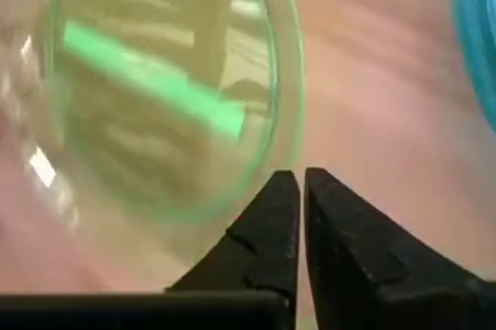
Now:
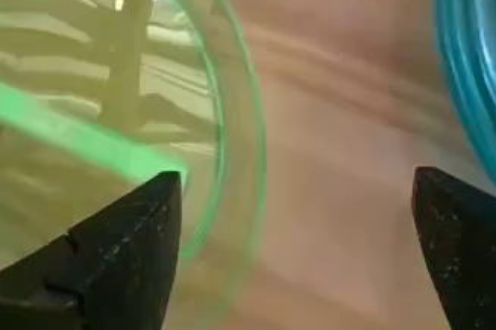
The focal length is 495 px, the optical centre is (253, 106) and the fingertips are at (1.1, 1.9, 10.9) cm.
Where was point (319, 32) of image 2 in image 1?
out of view
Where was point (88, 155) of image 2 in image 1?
[172, 107]
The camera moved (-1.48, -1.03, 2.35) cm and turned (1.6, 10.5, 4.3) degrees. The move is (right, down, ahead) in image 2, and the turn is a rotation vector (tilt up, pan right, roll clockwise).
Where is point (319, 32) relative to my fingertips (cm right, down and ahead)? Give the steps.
Match in image 1: out of view, so can't triangulate
Estimated depth ≈ 12.5 cm
Right of the camera = (x - centre x) * depth / focal length = (319 - 253) * 12.5 / 495 = 1.7 cm
Down from the camera = (y - centre y) * depth / focal length = (32 - 106) * 12.5 / 495 = -1.9 cm
Offset = (right, down, depth) - fingertips = (1.7, -1.9, 12.5) - (1.1, 1.9, 10.9) = (0.6, -3.8, 1.6) cm
Is that point where the fingertips would close? no
